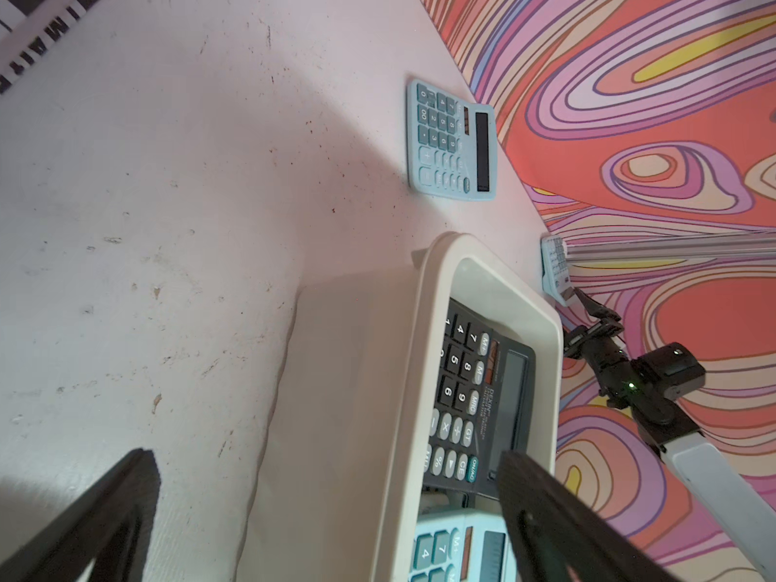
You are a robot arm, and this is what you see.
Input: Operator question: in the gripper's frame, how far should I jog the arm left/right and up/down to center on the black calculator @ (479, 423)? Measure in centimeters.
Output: right by 10.4 cm; down by 11.4 cm
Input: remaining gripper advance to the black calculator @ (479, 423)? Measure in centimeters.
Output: approximately 11.7 cm
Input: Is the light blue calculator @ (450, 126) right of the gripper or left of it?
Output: right
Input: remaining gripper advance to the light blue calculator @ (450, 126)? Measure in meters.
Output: approximately 0.374 m
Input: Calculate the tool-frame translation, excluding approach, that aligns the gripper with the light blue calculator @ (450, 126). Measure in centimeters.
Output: right by 13.0 cm; up by 7.2 cm
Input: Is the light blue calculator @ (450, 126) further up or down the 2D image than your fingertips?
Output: up
